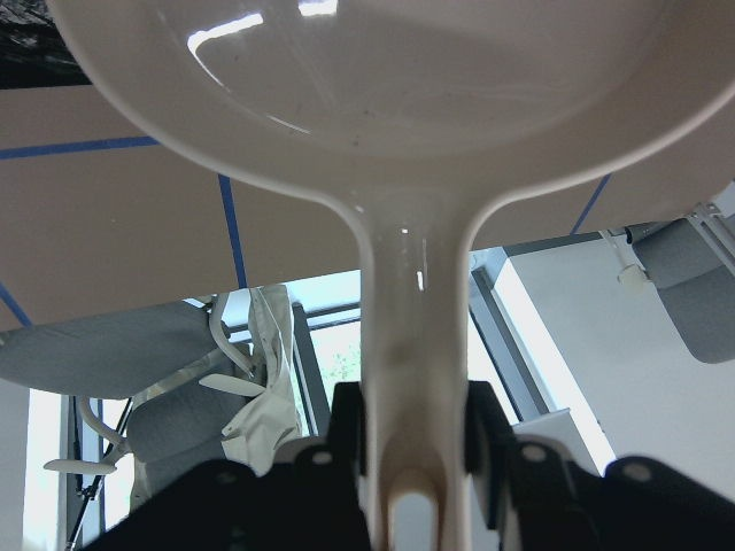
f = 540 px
In camera coordinates, the spot at (422, 530) has a depth of 13.9 centimeters.
The spot at (149, 202) sits 50.3 centimeters from the camera.
The z-distance from the camera to the spot at (433, 320) is 14.7 centimeters.
The distance between the lens and the spot at (86, 347) is 122.9 centimeters.
The range from the camera to the spot at (618, 177) is 69.9 centimeters.
The vector from the spot at (422, 530) to the spot at (149, 202) has a length of 44.8 centimeters.
